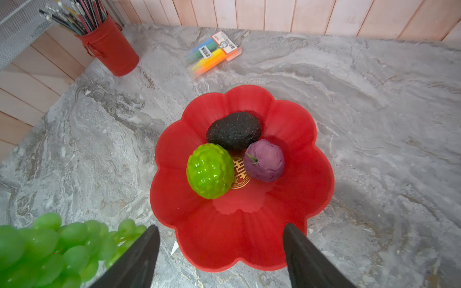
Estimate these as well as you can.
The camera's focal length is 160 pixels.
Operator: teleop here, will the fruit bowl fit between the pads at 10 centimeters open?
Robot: No
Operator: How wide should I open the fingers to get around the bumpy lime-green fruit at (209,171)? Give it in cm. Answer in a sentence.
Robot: The bumpy lime-green fruit at (209,171) is approximately 7.4 centimeters in width.
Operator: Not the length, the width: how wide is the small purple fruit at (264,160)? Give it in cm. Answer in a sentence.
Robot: The real width of the small purple fruit at (264,160) is roughly 5.9 centimeters.
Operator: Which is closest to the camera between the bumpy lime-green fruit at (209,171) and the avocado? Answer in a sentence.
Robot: Comparing how far the bumpy lime-green fruit at (209,171) and the avocado are from the camera, the nearer is the bumpy lime-green fruit.
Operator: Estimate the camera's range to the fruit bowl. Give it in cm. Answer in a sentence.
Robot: The picture puts the fruit bowl at a depth of 19.4 centimeters.
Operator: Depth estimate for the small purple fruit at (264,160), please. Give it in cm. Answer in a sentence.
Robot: The small purple fruit at (264,160) sits 21.9 centimeters from the camera.
